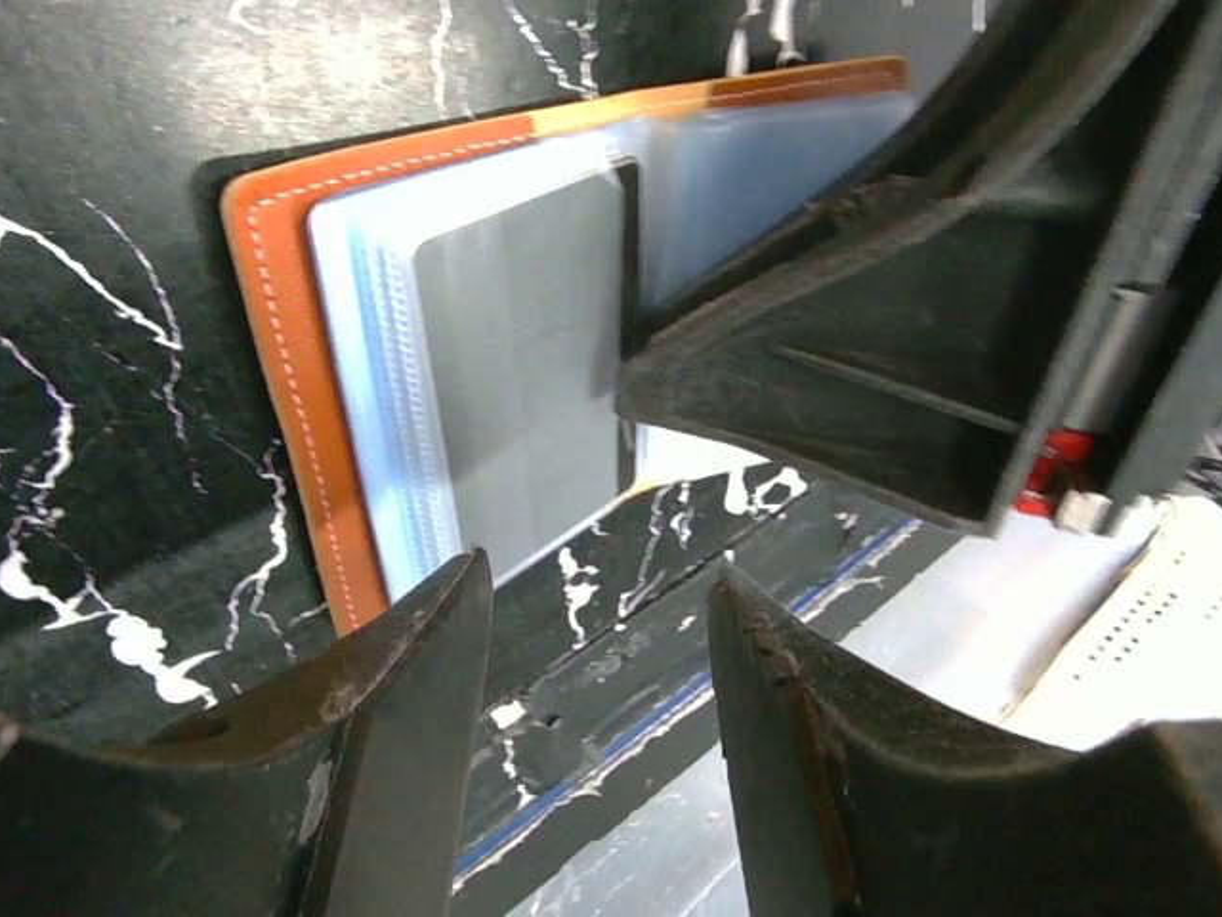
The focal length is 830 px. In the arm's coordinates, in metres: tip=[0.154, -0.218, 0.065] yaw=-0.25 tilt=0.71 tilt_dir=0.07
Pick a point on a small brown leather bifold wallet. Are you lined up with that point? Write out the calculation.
Small brown leather bifold wallet: pixel (466, 256)
Where the gripper would land if lowered vertically: (481, 465)
Gap right in the picture ≈ 0.002 m
Gap up in the picture ≈ 0.046 m
Picture right, in the arm's axes = (cos(yaw), sin(yaw)) = (cos(-0.25), sin(-0.25)) = (0.969, -0.247)
Picture up, in the arm's axes = (-sin(yaw), cos(yaw)) = (0.247, 0.969)
Move = gap right × picture right + gap up × picture up = 0.002 × (0.969, -0.247) + 0.046 × (0.247, 0.969) = (0.013, 0.044) m
New position = tip + move = (0.154, -0.218) + (0.013, 0.044) = (0.167, -0.174) m
Distance to move = √(0.013² + 0.044²) = 0.046 m
Lined up (within 0.02 m)? 0.046 ≥ 0.02, so no
